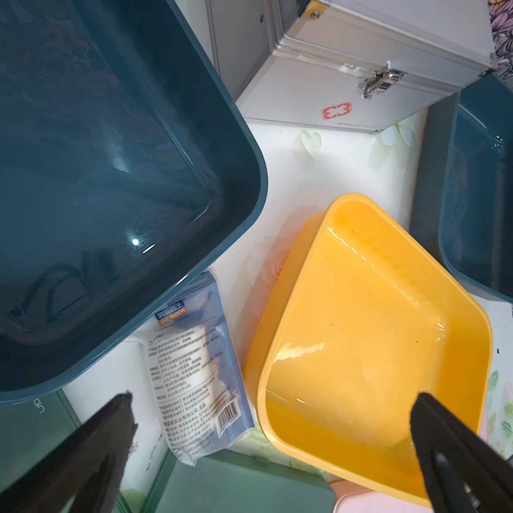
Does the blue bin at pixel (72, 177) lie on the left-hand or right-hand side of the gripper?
left

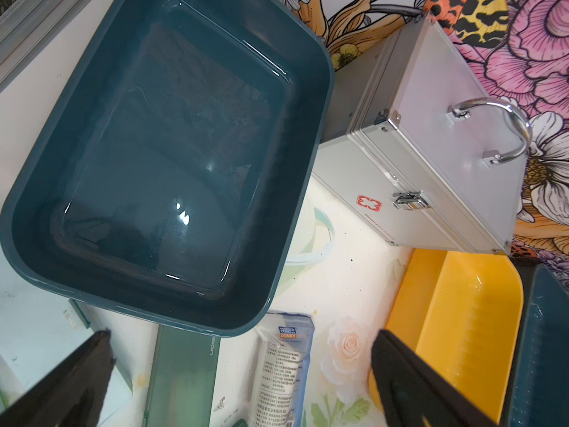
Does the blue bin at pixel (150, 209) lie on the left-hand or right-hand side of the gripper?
left

